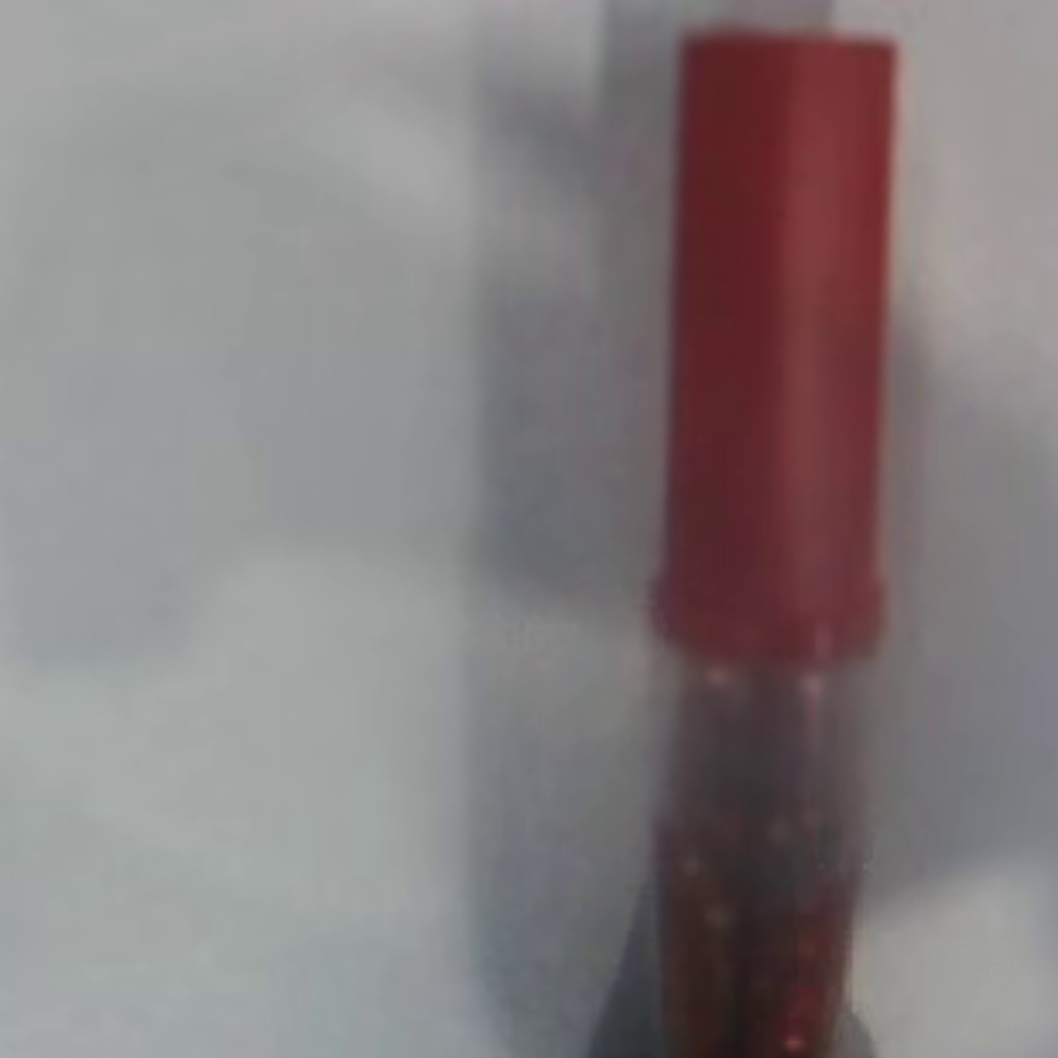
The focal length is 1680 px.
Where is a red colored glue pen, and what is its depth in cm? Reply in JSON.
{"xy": [768, 583], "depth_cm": 9.8}
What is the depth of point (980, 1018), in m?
0.120
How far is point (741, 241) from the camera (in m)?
0.092
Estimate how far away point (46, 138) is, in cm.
9.4
